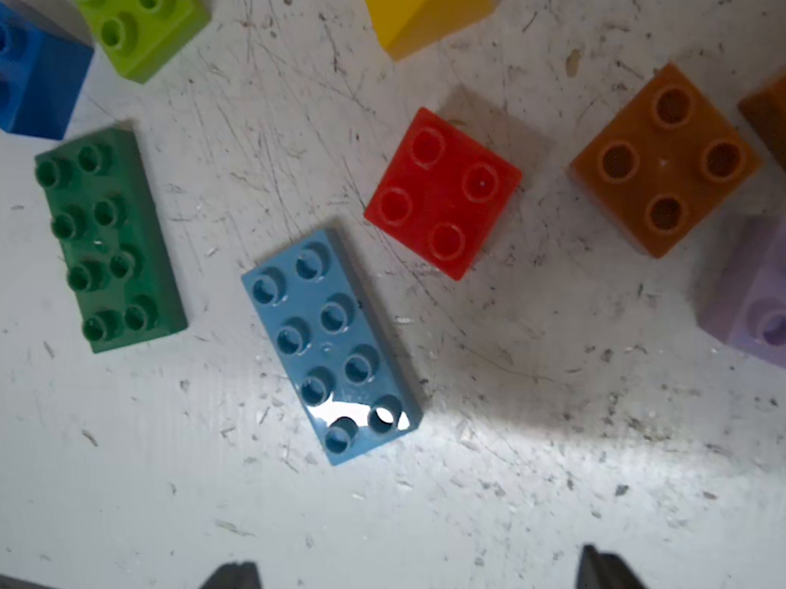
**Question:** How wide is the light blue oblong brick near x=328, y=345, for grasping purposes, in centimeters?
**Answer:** Something like 3.3 centimeters.

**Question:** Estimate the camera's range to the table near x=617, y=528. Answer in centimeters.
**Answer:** About 16.0 centimeters.

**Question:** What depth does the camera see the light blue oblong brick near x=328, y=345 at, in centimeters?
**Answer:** Looks like 15.9 centimeters.

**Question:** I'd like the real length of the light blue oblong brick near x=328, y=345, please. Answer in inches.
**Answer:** About 2.6 inches.

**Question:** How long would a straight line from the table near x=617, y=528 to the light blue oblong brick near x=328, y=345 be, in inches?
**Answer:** Looks like 4.1 inches.

